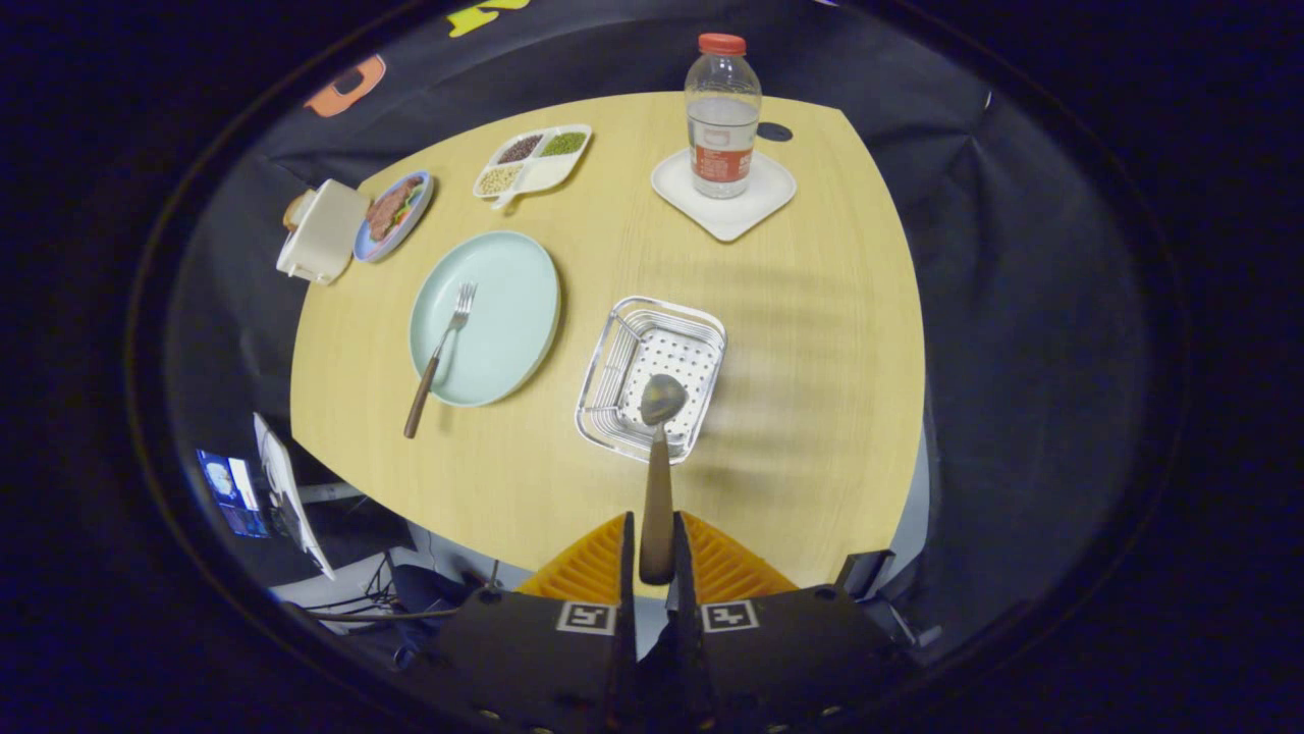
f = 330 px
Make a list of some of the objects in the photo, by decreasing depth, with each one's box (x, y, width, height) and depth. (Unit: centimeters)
1. white divided tray: [472, 124, 121, 77]; 32.5 cm
2. light green plate: [410, 231, 149, 176]; 30.4 cm
3. white square plate: [651, 148, 146, 94]; 28.8 cm
4. white divided tray: [576, 297, 150, 167]; 28.2 cm

